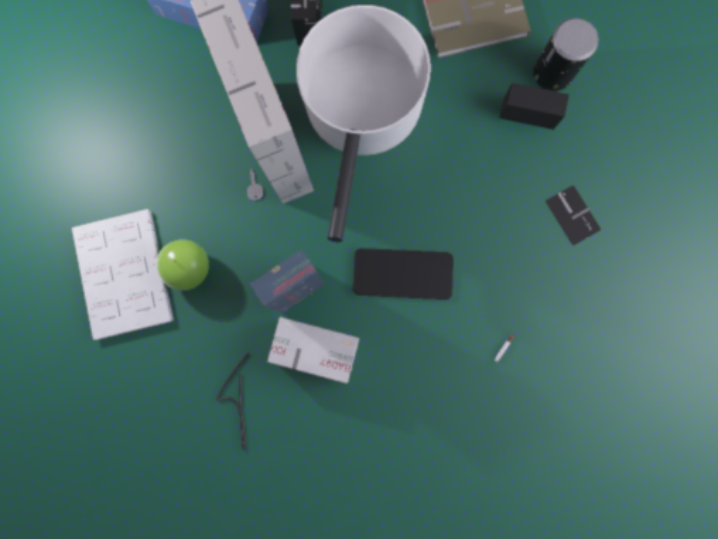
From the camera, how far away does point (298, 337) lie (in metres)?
0.953

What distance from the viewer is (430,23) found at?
1071 millimetres

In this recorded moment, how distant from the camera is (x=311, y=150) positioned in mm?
1052

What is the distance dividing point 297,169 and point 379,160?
19.4 centimetres

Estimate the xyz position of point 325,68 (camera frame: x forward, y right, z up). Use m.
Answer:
(1.065, -0.056, 0.337)

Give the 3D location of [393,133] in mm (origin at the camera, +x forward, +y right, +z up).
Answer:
(975, 53, 209)

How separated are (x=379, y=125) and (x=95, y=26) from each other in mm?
523

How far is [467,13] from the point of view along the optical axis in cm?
105.9

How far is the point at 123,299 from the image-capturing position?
3.320 ft

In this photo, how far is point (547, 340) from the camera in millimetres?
1007

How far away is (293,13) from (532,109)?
401 millimetres

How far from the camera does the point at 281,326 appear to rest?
95.5 centimetres

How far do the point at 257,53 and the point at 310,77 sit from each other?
0.967ft

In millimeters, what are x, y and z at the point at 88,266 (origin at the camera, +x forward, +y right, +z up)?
(1020, -441, 4)

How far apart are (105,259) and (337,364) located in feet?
1.372

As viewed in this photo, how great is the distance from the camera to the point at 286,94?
106.5 cm

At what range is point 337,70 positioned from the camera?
1.064m

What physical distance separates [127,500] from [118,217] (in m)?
0.452
